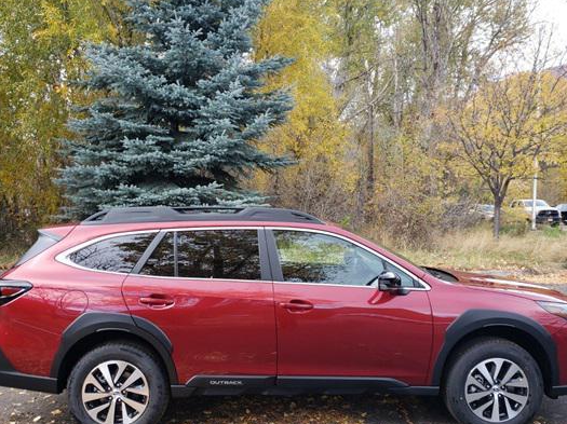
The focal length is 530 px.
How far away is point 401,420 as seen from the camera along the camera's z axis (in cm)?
422

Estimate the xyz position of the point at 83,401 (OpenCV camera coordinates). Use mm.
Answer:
(-1428, 1359, 3815)

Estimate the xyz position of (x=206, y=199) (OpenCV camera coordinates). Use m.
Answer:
(-1.45, -0.25, 10.07)

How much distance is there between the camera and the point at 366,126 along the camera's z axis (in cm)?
2021

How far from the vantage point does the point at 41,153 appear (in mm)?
12625

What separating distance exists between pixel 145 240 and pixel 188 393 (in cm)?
119

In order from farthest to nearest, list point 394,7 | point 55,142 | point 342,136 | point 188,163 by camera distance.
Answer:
point 394,7 → point 342,136 → point 55,142 → point 188,163

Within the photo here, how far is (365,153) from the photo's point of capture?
61.0ft

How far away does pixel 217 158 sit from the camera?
388 inches

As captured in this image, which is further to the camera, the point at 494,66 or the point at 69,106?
the point at 494,66

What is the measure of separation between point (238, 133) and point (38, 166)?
5.68 meters

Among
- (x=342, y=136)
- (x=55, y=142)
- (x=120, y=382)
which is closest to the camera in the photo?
(x=120, y=382)

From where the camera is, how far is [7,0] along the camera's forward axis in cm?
1113

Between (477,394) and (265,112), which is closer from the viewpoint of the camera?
(477,394)

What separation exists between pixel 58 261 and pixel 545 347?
3.68 metres

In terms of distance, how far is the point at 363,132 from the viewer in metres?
20.1

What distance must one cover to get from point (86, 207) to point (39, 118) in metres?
2.63

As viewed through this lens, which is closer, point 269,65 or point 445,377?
point 445,377

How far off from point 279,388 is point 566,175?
19.8 m

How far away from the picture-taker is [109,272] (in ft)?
13.0

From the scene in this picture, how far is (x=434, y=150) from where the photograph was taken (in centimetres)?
1731

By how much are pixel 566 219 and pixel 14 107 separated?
33620mm

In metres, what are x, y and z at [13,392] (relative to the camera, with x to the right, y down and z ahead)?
(-2.49, 1.66, 4.94)
